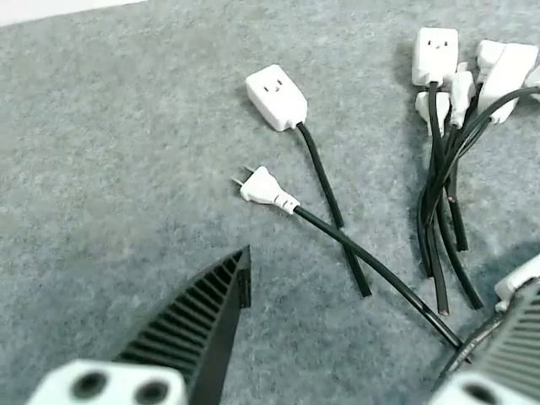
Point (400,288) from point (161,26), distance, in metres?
0.328 metres
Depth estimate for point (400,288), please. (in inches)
8.1 inches
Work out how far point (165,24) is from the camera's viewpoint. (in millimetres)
376 millimetres
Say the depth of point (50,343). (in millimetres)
226 millimetres
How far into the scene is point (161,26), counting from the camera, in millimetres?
375 millimetres
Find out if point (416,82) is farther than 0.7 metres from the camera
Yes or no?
no
